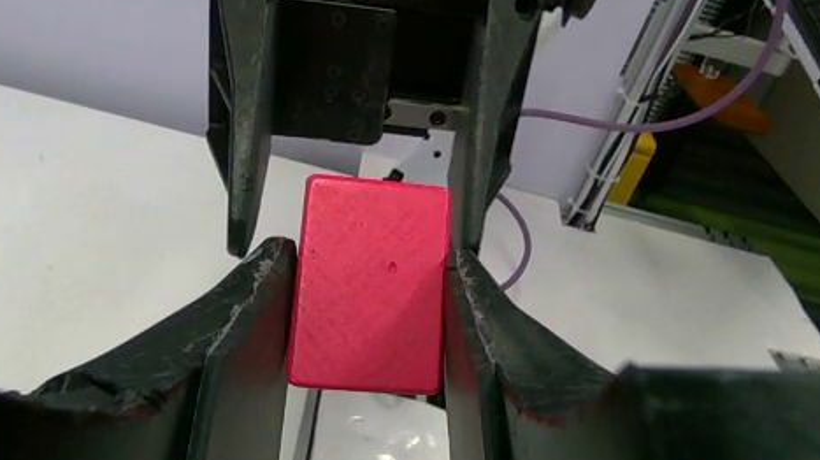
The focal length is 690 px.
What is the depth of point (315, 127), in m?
0.234
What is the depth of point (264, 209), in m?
0.773
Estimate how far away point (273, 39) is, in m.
0.198
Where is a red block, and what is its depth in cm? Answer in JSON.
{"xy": [367, 281], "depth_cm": 13.3}
